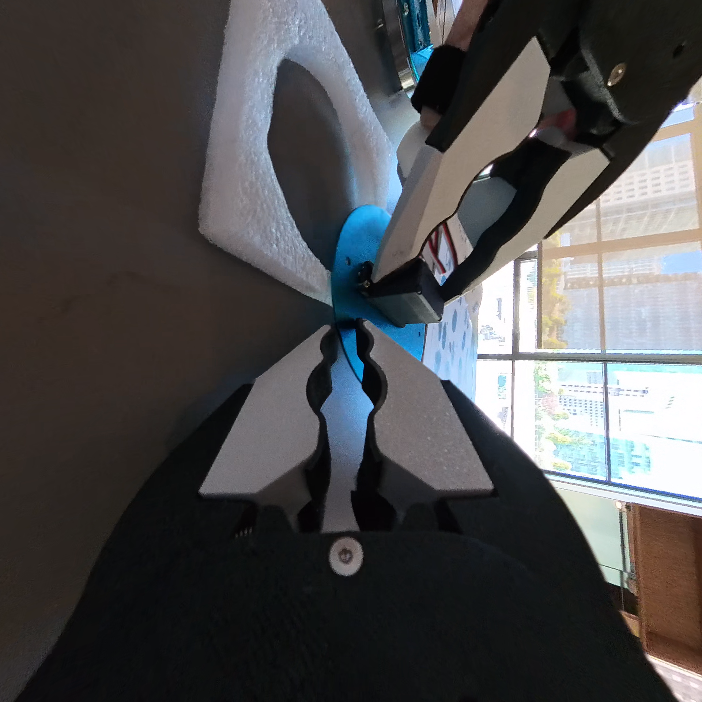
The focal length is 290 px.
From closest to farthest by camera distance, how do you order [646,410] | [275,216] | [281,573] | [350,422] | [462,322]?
[281,573] → [275,216] → [350,422] → [462,322] → [646,410]

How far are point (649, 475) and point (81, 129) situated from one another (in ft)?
12.72

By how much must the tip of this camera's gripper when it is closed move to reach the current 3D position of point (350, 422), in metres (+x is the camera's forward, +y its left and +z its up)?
(0.031, -0.001, -0.058)

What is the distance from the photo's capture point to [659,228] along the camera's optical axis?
9.531ft

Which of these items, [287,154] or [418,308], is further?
[418,308]

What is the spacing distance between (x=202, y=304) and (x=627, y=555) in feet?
13.40

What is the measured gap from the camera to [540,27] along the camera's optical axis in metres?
0.09

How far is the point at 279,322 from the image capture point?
13.2 centimetres

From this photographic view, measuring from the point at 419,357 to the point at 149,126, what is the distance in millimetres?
188

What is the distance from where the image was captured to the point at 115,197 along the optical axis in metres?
0.08

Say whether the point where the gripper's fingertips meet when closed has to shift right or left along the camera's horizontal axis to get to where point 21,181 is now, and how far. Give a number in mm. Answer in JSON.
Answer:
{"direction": "left", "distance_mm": 70}

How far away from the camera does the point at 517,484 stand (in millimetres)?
65

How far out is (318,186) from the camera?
0.16 meters

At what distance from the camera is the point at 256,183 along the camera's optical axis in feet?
0.33

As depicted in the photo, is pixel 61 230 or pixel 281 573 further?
pixel 61 230

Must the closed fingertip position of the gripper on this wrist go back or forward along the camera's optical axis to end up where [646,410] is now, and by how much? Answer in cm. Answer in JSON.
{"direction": "forward", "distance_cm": 254.3}

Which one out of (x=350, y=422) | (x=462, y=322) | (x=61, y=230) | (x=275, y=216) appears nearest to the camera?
(x=61, y=230)

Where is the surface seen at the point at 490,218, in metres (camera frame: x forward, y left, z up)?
(0.164, -0.078, 0.074)

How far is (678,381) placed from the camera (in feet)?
8.60

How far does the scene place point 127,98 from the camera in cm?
8.1

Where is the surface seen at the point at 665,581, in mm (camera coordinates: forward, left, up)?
(2211, -2359, -1728)

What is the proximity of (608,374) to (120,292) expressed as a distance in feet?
12.55

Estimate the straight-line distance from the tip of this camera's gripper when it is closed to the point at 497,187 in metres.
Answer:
0.11

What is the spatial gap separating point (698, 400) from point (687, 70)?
149.21 inches

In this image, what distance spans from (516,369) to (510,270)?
120.2cm

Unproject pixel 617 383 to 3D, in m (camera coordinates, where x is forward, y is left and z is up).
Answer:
(2.839, -2.571, -0.315)
